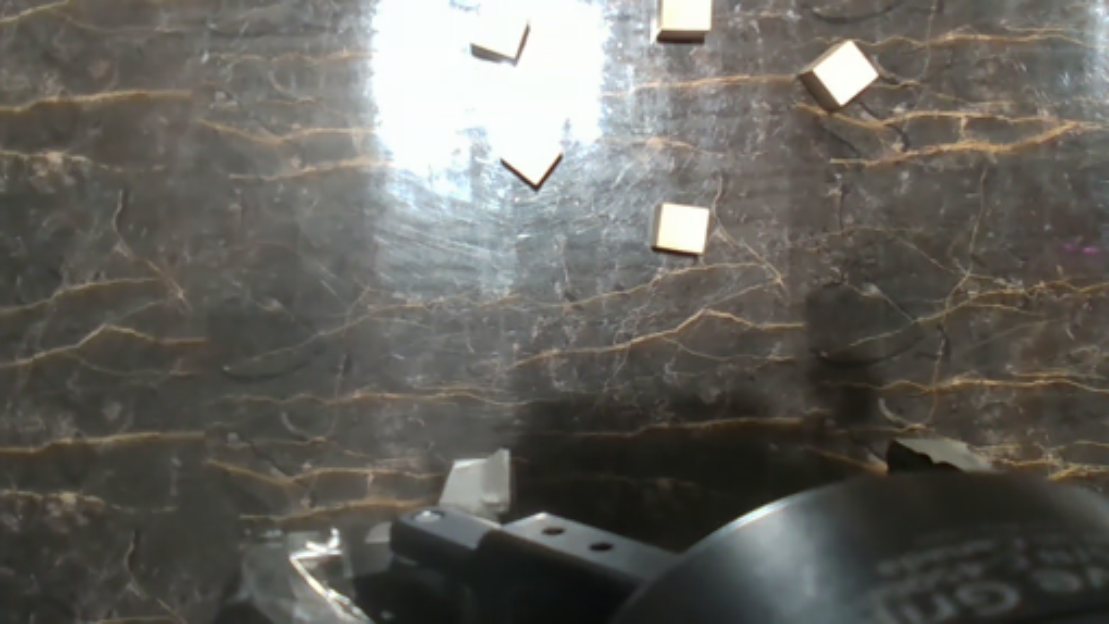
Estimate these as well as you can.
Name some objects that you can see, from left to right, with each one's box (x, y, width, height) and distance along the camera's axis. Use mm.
- small wooden cube: [472, 13, 59, 50]; 417 mm
- small wooden cube: [500, 141, 63, 48]; 419 mm
- small wooden cube: [652, 202, 57, 52]; 407 mm
- small wooden cube: [800, 41, 79, 70]; 402 mm

